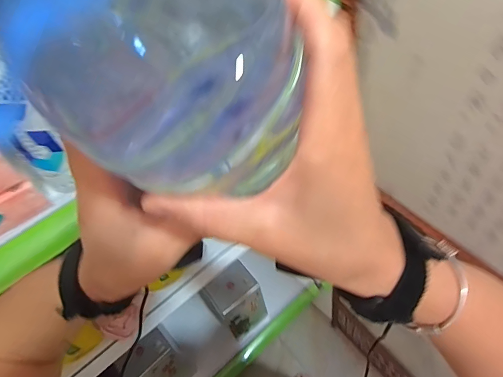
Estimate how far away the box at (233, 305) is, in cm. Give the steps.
Edge pixels: (216, 275), (258, 324)
Physical span ≈ 21.4 cm
Span in pixels = √((258 - 216)² + (324 - 275)²) = 65 px
Focal length ≈ 350 px
Depth = focal length · physical span / span in pixels = 350 · 21.4 / 65 = 115.2 cm
